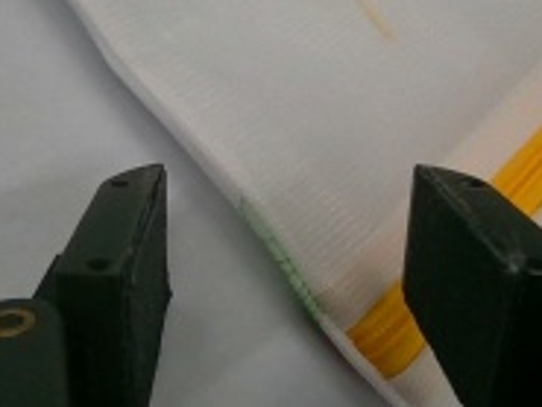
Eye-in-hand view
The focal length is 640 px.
Tell me whether point 194,229 is closer to the camera than point 142,180.
No

is point 7,89 more distant from the lens than point 467,42
No

depth of point 180,130
12 cm

How far do you reckon point 306,124 is from point 388,402?
6 cm

Which is closer to where the photo was taken from, point 388,402 or point 306,124?
Point 388,402

